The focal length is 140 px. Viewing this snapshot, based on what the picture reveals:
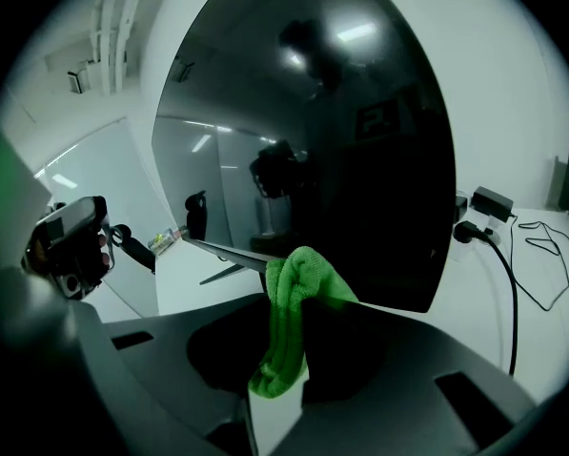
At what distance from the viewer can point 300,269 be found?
93mm

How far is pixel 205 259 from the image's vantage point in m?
0.516

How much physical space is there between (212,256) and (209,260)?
2.7cm

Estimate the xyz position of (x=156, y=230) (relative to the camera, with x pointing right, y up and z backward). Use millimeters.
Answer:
(-1551, -39, -1434)

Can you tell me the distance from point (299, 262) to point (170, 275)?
2.279ft

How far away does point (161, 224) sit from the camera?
147.7 centimetres

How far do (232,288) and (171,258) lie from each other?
0.656 metres

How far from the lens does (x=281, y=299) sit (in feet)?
0.303

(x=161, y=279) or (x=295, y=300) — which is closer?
(x=295, y=300)

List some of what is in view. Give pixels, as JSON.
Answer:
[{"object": "power cable", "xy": [514, 298]}]

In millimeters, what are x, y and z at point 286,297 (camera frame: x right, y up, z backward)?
(1, -46, -92)

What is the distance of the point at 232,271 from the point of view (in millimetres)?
374

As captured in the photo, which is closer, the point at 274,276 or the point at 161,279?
the point at 274,276

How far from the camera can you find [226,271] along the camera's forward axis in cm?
38.0

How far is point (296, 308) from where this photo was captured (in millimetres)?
92

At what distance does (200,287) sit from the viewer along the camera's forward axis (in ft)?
1.222

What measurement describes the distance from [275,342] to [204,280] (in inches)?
15.19

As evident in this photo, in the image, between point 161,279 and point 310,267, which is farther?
point 161,279
